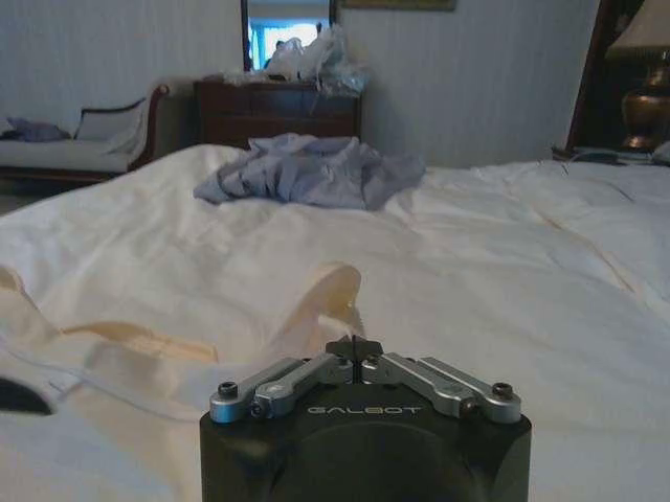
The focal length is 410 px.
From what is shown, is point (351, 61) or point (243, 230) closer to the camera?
point (243, 230)

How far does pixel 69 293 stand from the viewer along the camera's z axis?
484mm

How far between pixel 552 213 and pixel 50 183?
3800 mm

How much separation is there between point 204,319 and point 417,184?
2.713ft

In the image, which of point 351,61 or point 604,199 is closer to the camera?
point 604,199

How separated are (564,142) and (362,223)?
9.942 ft

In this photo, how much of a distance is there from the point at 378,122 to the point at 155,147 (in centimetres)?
166.4

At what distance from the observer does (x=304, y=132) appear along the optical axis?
111.34 inches

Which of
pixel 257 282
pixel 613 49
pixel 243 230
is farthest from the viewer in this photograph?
pixel 613 49

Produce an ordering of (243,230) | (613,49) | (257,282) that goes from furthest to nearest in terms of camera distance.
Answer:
(613,49) > (243,230) > (257,282)

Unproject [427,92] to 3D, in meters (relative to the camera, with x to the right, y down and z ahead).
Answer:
(0.743, -1.229, 3.110)

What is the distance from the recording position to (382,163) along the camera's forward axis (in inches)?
46.03

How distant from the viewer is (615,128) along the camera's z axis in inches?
109.27

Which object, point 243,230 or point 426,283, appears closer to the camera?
point 426,283

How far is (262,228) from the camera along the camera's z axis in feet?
2.34

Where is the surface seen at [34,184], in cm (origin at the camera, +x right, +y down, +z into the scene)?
(-249.1, -58.2, 341.5)

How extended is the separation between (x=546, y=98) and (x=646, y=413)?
3.29 metres

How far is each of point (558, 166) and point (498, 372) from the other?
963 millimetres

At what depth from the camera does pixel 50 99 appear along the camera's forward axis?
344.0cm

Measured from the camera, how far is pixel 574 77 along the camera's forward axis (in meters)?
2.95

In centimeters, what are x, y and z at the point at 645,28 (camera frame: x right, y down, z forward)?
(131.8, -94.2, 170.3)

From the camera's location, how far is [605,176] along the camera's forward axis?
1.02m

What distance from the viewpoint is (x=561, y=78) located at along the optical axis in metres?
2.97
